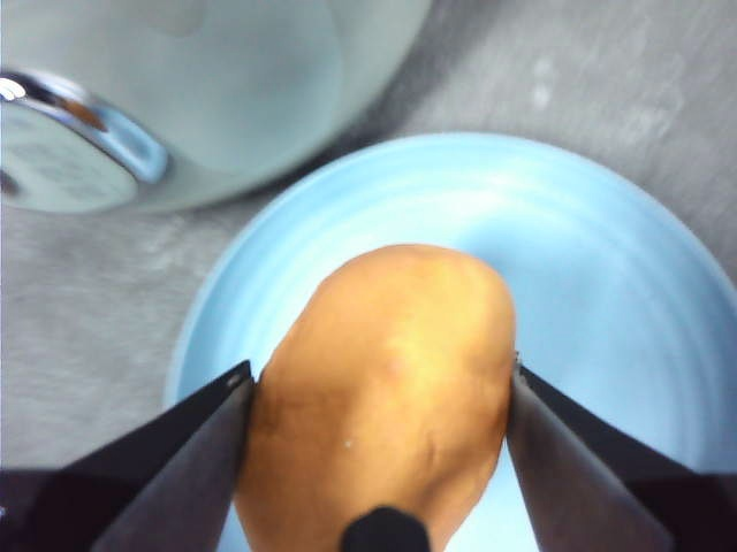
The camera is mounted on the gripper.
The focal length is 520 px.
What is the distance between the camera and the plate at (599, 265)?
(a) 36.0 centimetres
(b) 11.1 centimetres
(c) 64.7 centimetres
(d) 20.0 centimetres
(d)
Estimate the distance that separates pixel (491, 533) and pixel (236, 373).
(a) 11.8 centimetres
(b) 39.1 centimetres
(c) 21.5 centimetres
(a)
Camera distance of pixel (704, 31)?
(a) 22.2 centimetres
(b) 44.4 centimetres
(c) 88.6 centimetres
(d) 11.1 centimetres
(a)
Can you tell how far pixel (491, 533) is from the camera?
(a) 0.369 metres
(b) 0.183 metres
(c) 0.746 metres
(b)
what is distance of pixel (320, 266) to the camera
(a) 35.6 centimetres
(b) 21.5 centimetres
(b)
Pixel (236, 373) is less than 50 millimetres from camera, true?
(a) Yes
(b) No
(b)
